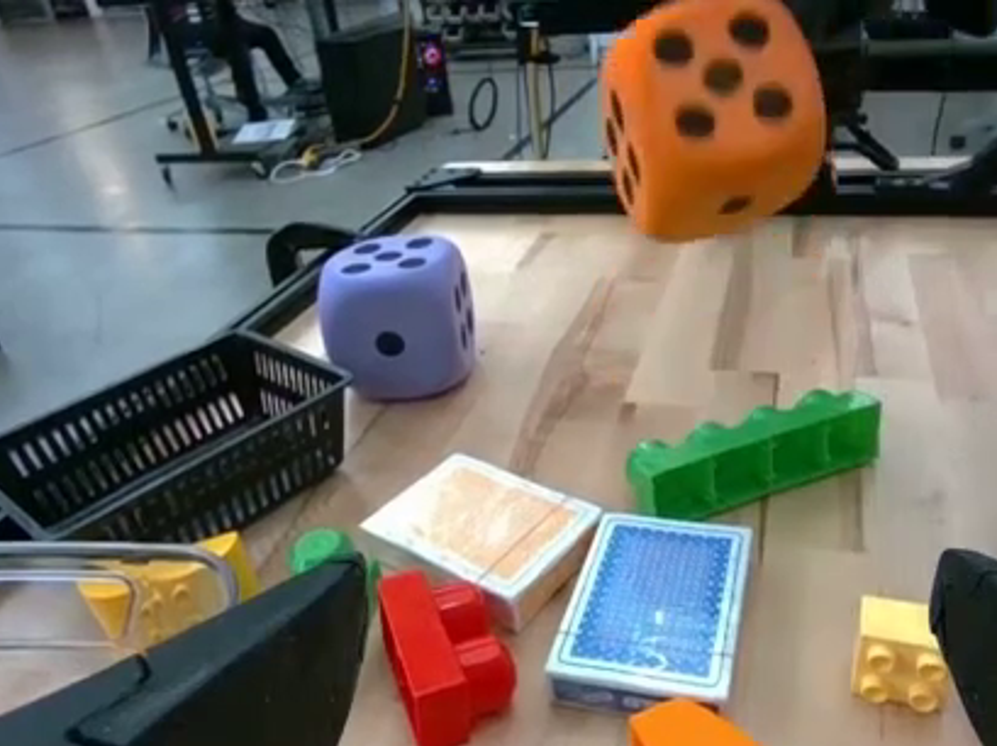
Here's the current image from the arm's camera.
Seen from the camera, does reaching the green block at (700, 476) from its right put the hand between the yellow block at (900, 666) and the green block at (700, 476)?
=> yes
To tow the red block at (457, 674) over to the yellow block at (900, 666), which way should the robot drag it, right or left?
=> right
If the photo is trimmed a little at a time from the bottom, which of the green block at (700, 476) or the yellow block at (900, 666) gets cut off first?
=> the yellow block
